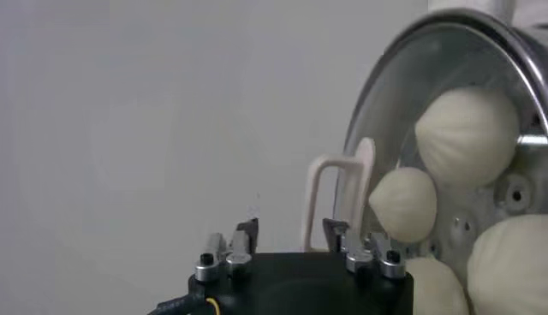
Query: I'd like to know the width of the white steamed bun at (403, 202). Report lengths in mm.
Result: 61 mm
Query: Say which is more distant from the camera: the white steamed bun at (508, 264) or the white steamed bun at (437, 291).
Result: the white steamed bun at (437, 291)
